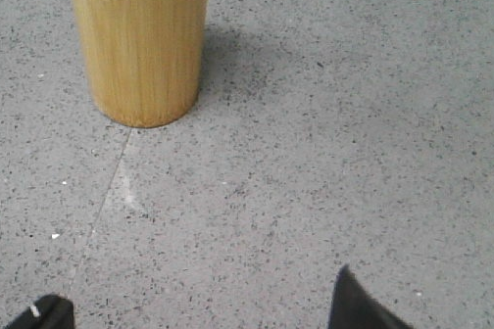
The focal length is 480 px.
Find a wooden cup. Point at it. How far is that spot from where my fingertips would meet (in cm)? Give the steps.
Where the fingertips would meet: at (202, 325), depth ≈ 11.7 cm
Wooden cup: at (138, 43), depth ≈ 27.5 cm
Ahead = object depth - fingertip depth = 27.5 - 11.7 = 15.8 cm
Right of the fingertips ≈ -3.2 cm
Down from the fingertips ≈ -11.7 cm
Distance = √(ahead² + right² + down²) = √(15.8² + (-3.2)² + (-11.7)²) = 19.9 cm
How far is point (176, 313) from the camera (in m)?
0.276
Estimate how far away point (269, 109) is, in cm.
35.5
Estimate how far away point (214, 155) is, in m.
0.332
